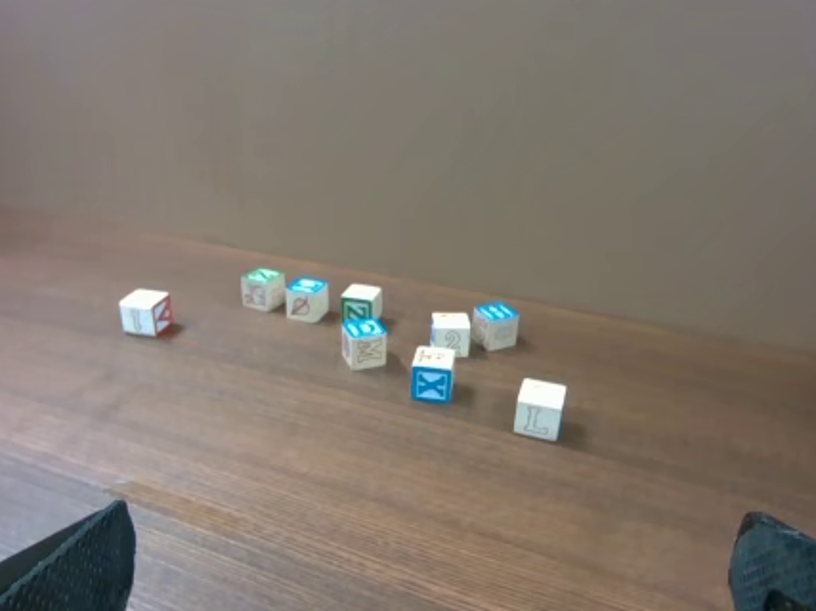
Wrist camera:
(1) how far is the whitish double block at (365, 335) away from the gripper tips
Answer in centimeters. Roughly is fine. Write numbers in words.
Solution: forty centimetres
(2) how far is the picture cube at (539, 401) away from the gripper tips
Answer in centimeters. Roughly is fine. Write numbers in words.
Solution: thirty-four centimetres
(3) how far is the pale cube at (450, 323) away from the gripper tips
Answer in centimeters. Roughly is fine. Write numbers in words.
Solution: forty-three centimetres
